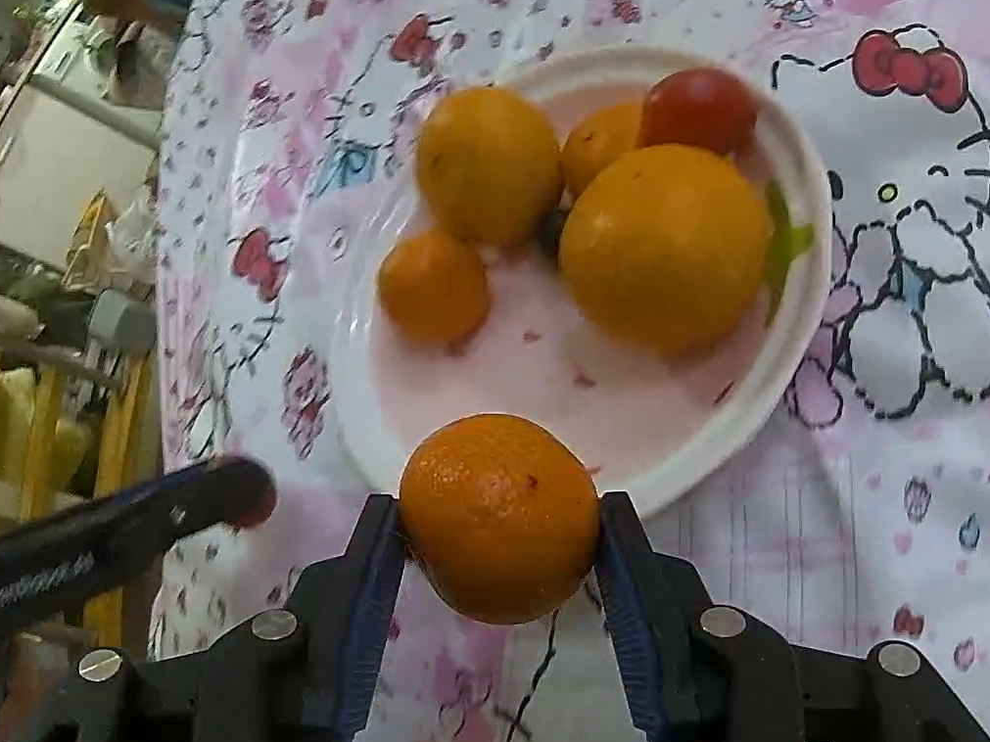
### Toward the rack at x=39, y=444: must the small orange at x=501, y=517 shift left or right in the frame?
left

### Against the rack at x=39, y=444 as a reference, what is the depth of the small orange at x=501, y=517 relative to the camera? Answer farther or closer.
closer

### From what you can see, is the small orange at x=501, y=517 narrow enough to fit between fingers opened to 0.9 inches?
No.

